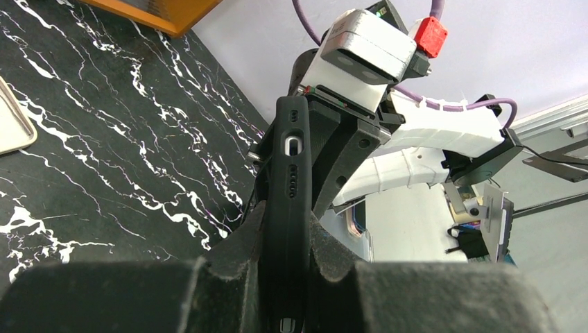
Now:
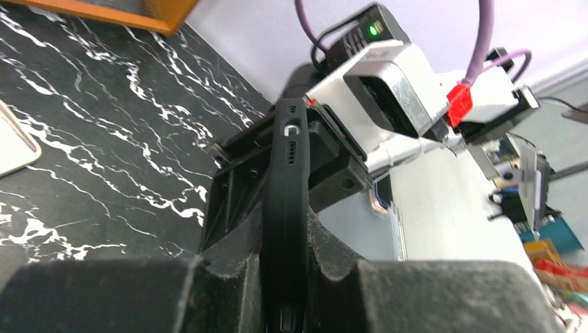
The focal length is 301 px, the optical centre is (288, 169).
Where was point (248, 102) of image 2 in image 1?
[242, 113]
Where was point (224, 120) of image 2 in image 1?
[219, 128]
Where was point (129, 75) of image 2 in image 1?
[132, 71]
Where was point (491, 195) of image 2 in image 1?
[450, 230]
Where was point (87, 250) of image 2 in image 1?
[73, 247]
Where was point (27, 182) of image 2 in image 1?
[18, 166]
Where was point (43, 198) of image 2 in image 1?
[33, 185]
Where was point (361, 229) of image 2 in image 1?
hidden
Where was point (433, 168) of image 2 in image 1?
[399, 198]
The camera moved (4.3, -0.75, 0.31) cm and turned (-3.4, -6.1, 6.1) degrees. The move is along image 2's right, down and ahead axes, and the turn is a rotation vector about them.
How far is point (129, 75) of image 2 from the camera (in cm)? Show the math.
Match in image 1: (132, 71)
Lens distortion: small
Corrected for the turn = (132, 71) rotated by (3.4, 6.1, -6.1) degrees = (158, 71)
Shift in x = 158 − 129 = 29 px
Pixels from centre = 158 − 288 = -130 px
Depth = (focal length × move right − pixels from centre × move ahead) ÷ shift = (301 × 4.3 − (-130) × 0.31) ÷ 29 = (1294.3 − (-40.3)) ÷ 29 = 1334.6 ÷ 29 = 46.0 cm
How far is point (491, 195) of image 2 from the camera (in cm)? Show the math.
Match in image 1: (450, 230)
Lens distortion: small
Corrected for the turn = (450, 230) rotated by (3.4, 6.1, -6.1) degrees = (497, 195)
Shift in x = 497 − 491 = 6 px, too small to triangulate
Depth ≈ 246.3 cm
